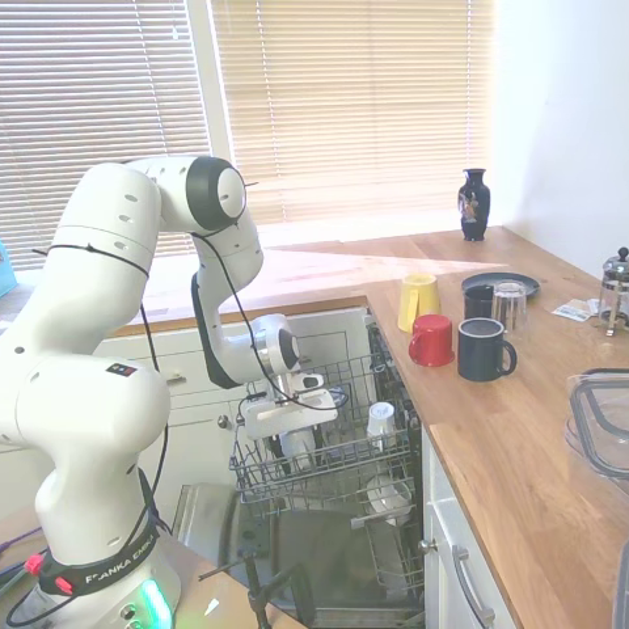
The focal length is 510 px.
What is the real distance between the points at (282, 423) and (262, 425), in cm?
4.2
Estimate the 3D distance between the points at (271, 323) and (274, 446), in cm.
27.2
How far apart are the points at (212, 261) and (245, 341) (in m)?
0.21
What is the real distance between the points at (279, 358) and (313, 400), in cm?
16.6
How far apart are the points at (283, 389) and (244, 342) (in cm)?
14.7
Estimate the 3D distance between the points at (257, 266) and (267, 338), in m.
0.17
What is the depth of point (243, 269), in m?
0.87
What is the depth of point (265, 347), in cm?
99.8
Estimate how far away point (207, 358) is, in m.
0.98
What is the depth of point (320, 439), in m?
1.13
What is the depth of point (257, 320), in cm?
109.3
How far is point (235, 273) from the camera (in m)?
0.87
